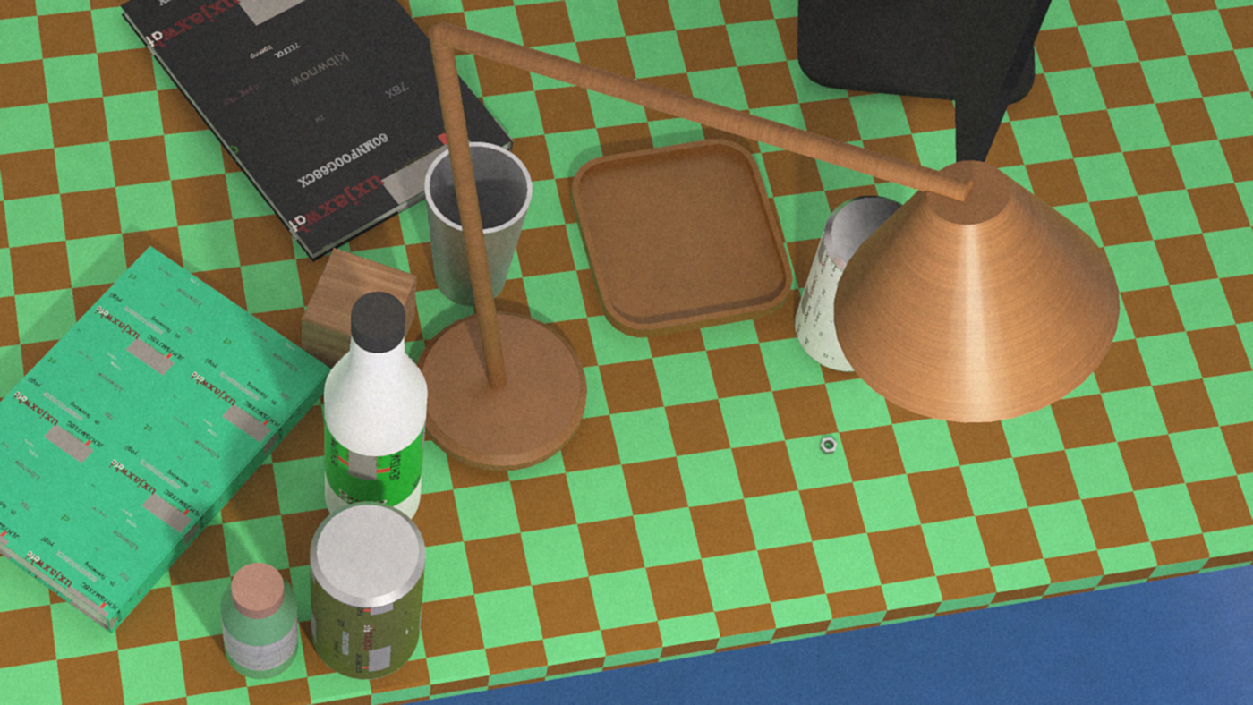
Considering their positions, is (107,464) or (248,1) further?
(248,1)

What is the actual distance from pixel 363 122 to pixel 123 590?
37.6cm

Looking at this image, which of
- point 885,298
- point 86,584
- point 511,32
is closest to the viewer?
point 885,298

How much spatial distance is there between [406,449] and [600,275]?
24.3 cm

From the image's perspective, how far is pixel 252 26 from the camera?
173.5cm

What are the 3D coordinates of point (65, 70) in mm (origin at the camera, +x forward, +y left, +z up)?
(1717, 382, 192)

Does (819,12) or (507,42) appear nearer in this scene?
(507,42)

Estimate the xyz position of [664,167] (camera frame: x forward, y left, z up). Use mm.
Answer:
(1725, -26, 127)

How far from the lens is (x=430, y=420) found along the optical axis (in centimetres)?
159.9

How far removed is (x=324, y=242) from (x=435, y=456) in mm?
167

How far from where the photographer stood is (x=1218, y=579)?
2.33 m

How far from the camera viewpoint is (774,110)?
5.776 ft

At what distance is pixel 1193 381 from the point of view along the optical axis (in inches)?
66.54

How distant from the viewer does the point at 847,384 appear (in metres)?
1.66

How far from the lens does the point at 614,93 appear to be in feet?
4.20

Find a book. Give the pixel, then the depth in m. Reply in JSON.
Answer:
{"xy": [141, 434], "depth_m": 1.568}

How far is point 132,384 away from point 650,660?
1.211 ft

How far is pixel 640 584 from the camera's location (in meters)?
1.58
